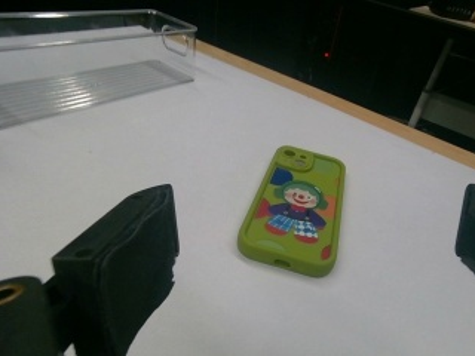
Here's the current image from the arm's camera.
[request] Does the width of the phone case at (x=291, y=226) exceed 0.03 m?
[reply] Yes.
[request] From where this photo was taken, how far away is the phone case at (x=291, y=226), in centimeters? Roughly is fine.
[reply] I'd estimate 25 cm.
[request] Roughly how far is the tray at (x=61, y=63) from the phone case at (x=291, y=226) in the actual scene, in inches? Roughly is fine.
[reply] Straight line: 12 in.
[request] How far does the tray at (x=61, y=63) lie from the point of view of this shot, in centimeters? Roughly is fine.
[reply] About 35 cm.
